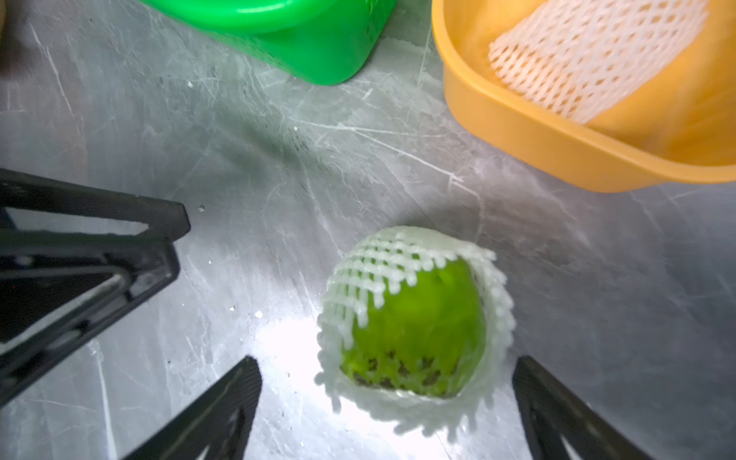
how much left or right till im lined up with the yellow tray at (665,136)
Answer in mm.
173 mm to the right, approximately.
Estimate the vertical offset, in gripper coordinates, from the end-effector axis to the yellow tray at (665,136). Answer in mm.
The TCP, moving up or down in the gripper's frame to center on the yellow tray at (665,136), needs to go 62 mm up.
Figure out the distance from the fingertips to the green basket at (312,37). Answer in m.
It's 0.15 m.
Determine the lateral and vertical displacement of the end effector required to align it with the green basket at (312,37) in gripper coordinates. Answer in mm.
Move 37 mm to the left and 109 mm up.
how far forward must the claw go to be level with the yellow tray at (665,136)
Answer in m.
0.10 m from the fingertips.
